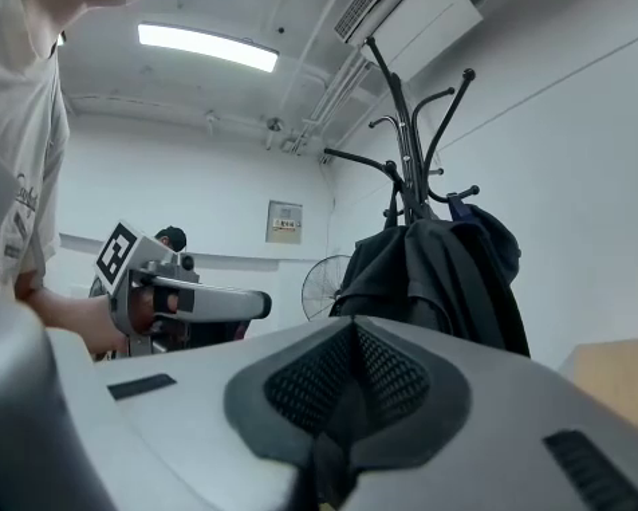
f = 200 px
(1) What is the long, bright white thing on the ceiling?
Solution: A ceiling light.
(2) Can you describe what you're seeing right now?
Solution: I see a white-walled room from a low angle, with my grey and black gripper in front, a person on the left holding a device with a black-and-white marker, and dark clothes hanging on a stand.
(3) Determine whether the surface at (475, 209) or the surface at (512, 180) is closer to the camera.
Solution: The surface at (475, 209)
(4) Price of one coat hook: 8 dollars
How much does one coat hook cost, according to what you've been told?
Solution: One coat hook costs 8 dollars.
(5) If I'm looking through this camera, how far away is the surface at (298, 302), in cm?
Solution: 264.3 centimeters
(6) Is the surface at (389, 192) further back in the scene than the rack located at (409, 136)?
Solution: Yes
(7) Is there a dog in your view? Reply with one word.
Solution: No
